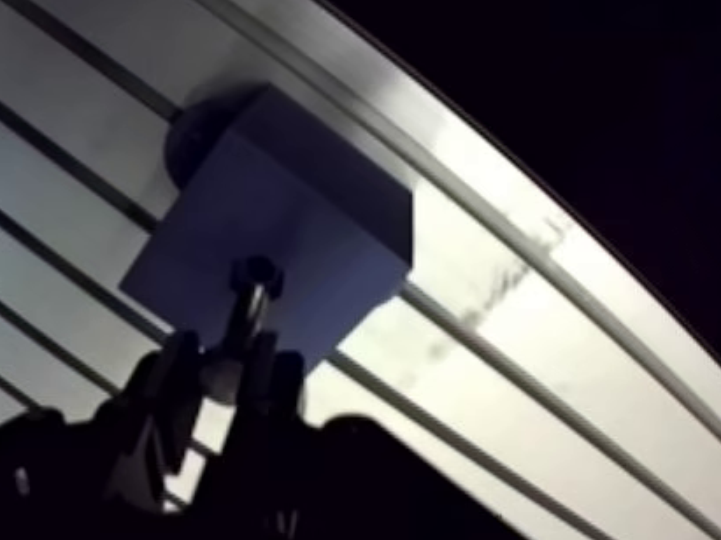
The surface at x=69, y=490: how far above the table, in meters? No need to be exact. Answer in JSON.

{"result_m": 0.20}

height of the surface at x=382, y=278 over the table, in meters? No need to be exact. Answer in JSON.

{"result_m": 0.07}

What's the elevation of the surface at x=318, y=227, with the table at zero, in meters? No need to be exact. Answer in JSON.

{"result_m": 0.07}

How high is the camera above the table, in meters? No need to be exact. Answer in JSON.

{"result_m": 0.27}

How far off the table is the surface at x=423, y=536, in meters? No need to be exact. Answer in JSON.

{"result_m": 0.19}

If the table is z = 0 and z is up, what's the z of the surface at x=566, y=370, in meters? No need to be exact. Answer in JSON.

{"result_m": 0.00}

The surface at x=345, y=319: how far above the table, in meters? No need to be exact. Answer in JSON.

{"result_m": 0.07}

